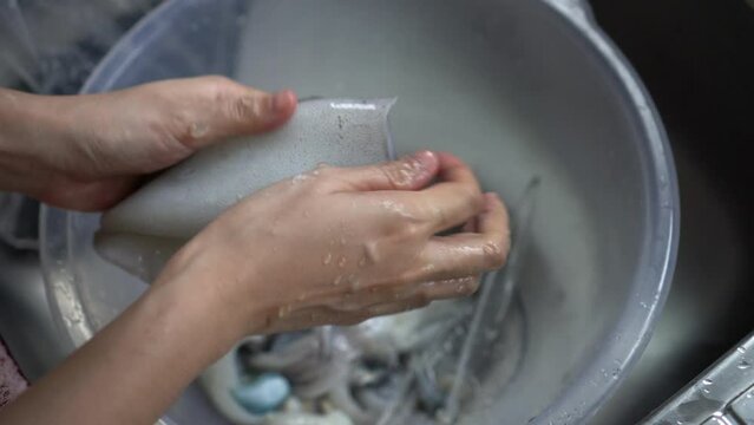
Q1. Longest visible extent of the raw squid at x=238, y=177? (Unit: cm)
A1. 15.5 centimeters

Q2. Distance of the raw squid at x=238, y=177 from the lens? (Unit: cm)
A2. 58.5 centimeters

